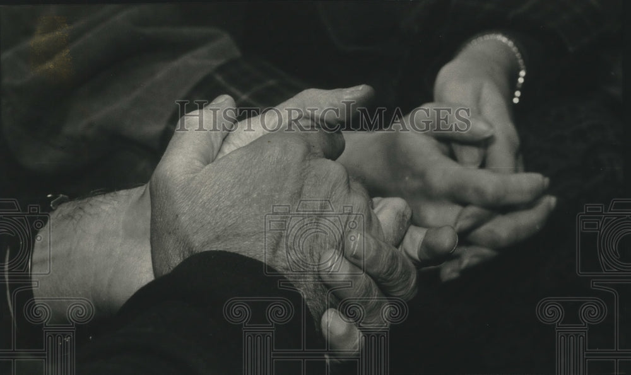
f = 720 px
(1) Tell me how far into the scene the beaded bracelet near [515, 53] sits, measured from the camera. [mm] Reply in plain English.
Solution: The beaded bracelet near [515, 53] appears at a camera distance of 452 millimeters.
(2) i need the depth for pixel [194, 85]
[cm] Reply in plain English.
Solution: The z-distance from the camera to pixel [194, 85] is 44.6 centimeters.
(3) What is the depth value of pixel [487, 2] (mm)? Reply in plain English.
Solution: The range from the camera to pixel [487, 2] is 449 millimeters.
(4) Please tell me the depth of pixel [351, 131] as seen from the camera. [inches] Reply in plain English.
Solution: Pixel [351, 131] appears at a camera distance of 16.9 inches.
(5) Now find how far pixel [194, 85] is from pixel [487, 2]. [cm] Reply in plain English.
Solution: Going straight from pixel [487, 2] to pixel [194, 85] covers 19.1 centimeters.
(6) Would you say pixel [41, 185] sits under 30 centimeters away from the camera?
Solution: No.
